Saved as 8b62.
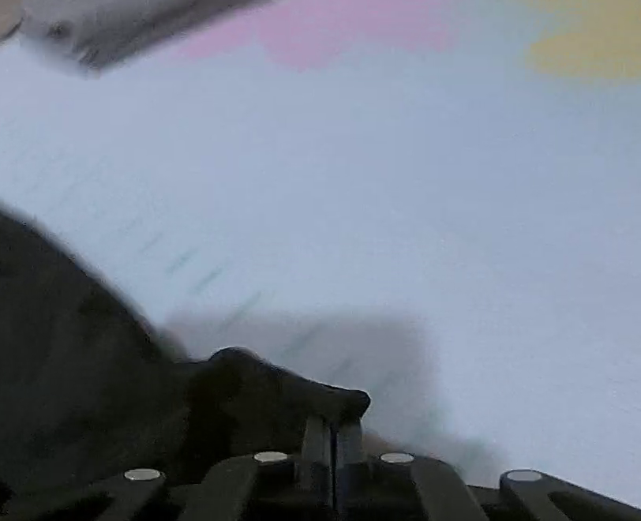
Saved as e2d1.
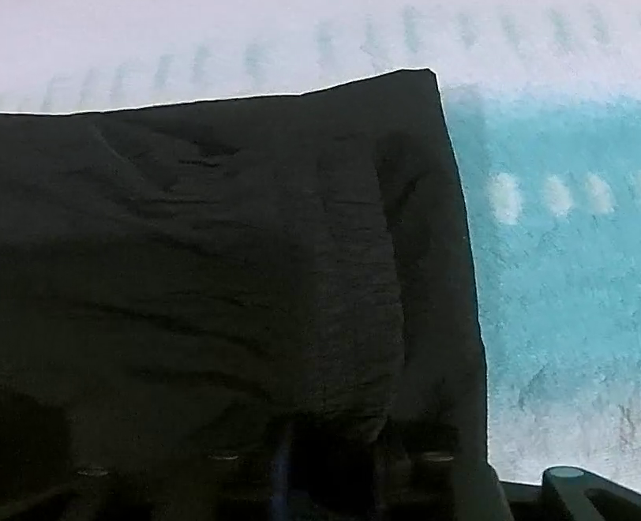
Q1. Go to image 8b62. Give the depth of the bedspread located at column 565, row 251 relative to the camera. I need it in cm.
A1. It's about 27.9 cm away.

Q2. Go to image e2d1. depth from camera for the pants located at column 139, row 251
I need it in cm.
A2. The pants located at column 139, row 251 sits about 15.8 cm away.

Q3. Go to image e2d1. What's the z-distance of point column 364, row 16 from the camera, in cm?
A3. 23.0 cm, roughly.

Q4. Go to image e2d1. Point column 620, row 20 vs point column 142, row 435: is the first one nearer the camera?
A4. No

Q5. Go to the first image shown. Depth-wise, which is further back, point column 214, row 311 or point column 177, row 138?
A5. My answer is point column 177, row 138.

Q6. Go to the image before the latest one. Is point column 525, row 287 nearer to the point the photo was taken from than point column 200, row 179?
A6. Yes

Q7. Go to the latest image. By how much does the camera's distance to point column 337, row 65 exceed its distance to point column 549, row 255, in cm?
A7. Around 4.3 cm, I think.

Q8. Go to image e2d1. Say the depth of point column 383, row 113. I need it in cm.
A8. Approximately 16.2 cm.

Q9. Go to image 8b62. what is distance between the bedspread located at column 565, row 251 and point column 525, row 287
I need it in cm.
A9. It's about 3.4 cm.

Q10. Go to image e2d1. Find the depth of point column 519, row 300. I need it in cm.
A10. Looks like 17.6 cm.

